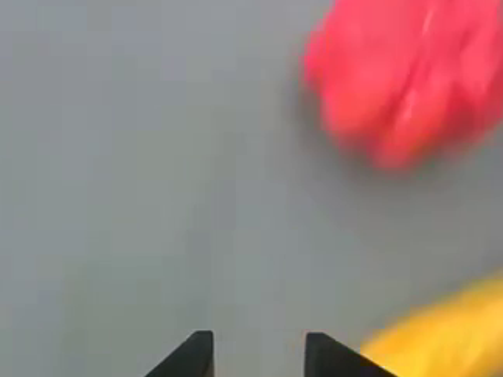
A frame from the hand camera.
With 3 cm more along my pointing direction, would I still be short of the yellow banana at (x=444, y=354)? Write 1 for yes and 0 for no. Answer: 1
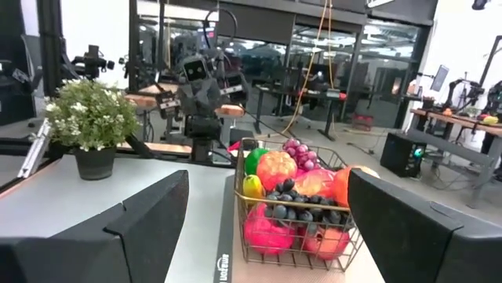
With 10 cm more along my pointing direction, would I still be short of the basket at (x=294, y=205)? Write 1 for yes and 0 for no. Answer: 1
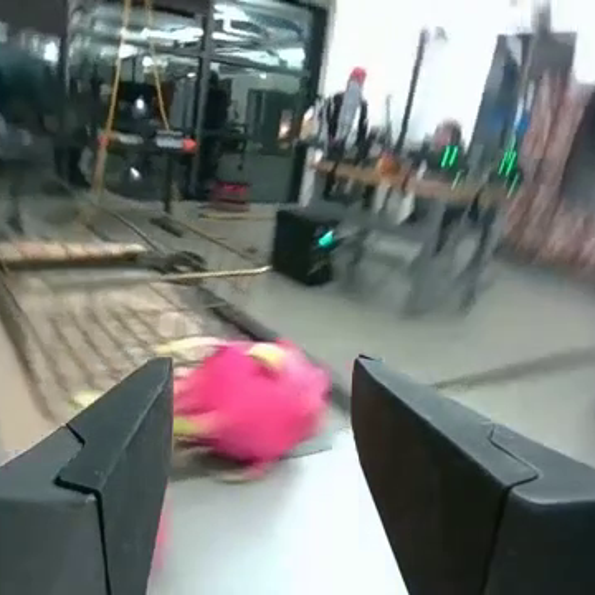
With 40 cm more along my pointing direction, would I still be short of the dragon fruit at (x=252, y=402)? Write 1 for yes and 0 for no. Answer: 0
